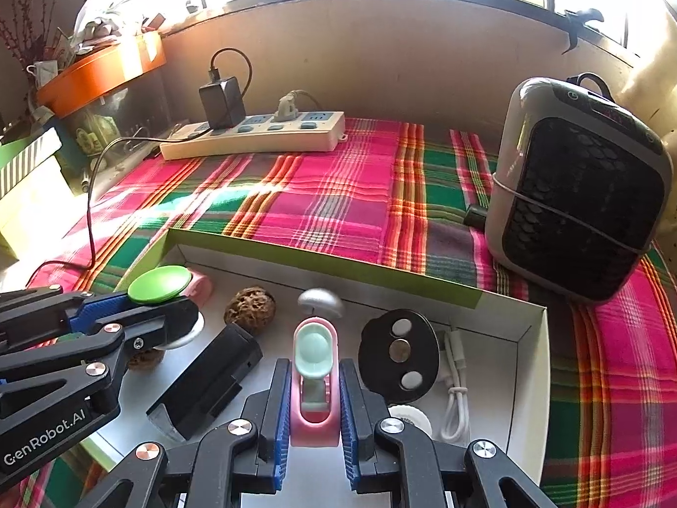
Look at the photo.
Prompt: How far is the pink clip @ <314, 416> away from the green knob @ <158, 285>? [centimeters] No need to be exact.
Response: Around 9 centimeters, point to point.

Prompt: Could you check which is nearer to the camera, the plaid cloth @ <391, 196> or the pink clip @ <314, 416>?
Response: Should be the pink clip.

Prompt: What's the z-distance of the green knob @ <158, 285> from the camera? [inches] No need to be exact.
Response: Looks like 5 inches.

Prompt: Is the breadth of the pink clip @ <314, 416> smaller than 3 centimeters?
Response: yep

